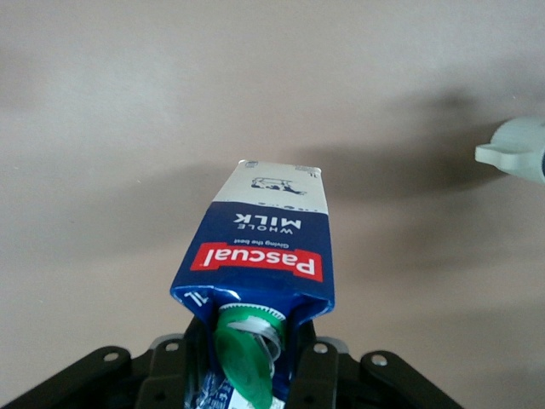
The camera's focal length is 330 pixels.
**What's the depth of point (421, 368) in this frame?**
It's roughly 22.6 inches from the lens.

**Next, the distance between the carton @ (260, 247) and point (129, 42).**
I get 15.0 inches.

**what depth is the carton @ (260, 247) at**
The carton @ (260, 247) sits about 6.0 inches away.

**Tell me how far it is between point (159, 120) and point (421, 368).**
Roughly 23.1 inches in a straight line.

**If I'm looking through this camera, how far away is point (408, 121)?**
That's 17.4 inches.

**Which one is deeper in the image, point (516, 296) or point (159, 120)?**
My answer is point (516, 296).

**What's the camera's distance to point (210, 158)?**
Its depth is about 17.9 inches.

